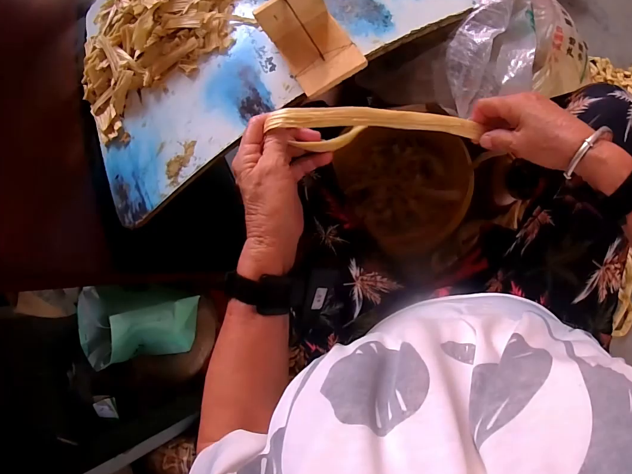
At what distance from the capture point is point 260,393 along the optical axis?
11.95 inches

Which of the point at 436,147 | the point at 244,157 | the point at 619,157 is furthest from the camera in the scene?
the point at 436,147

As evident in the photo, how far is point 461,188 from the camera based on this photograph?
56.9 centimetres

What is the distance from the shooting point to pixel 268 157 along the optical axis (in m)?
0.326

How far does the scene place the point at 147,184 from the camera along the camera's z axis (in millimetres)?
436

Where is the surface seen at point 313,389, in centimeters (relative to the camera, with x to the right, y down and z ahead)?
(-0.5, 10.5, 24.1)

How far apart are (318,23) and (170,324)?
0.609 m

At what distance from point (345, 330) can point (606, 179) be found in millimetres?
335

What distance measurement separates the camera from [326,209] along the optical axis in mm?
511

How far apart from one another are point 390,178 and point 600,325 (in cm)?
46.4

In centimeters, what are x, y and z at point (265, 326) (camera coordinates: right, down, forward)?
(-4.7, 7.8, 32.0)

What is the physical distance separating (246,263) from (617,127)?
0.428m

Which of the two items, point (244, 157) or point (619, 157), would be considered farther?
point (244, 157)

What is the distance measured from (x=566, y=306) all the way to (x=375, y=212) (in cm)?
39.3

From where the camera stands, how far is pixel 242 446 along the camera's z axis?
0.248 metres

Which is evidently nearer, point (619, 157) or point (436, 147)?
point (619, 157)

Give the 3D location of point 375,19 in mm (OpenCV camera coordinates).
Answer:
(53, -254, 371)

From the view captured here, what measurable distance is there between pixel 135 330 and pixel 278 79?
535 millimetres

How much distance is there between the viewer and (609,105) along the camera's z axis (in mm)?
310

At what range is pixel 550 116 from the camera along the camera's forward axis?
10.06 inches

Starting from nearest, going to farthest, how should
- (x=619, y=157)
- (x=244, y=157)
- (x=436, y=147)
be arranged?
(x=619, y=157)
(x=244, y=157)
(x=436, y=147)

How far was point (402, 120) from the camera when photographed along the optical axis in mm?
332
